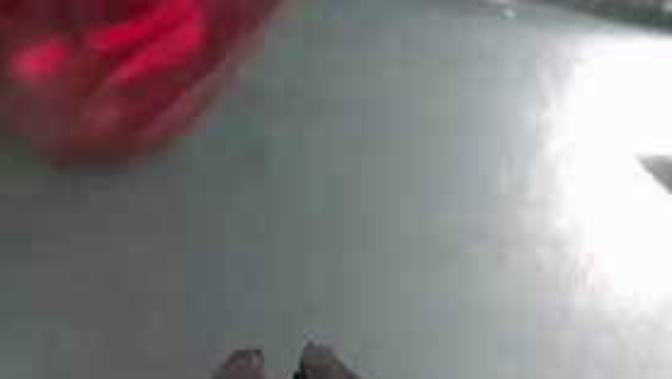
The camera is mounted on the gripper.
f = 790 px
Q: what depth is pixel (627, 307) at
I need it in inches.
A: Approximately 8.7 in.
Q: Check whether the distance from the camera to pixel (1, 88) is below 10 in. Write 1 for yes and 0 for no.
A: 1
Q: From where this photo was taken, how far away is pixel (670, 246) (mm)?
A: Roughly 237 mm from the viewpoint.
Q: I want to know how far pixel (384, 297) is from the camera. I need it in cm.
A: The depth is 19.2 cm.
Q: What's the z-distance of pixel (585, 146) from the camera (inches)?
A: 9.4 in or so.
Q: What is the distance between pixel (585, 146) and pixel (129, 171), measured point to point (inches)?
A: Close to 5.2 in.
